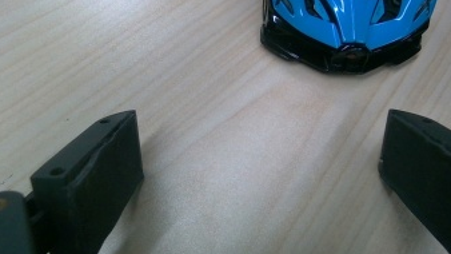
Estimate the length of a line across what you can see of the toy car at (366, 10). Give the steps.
True span ~ 6.4 cm
Endpoints: (263, 10), (432, 10)
Apparent span = 432 - 263 = 169 px
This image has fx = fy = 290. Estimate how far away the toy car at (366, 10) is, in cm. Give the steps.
Distance = focal length * true span / apparent span = 290 * 6.4 / 169 = 11.0 cm
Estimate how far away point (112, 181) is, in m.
0.07
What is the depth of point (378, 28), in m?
0.11
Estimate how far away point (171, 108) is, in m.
0.11
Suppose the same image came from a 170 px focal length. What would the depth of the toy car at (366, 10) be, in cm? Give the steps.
Distance = focal length * true span / apparent span = 170 * 6.4 / 169 = 6.4 cm
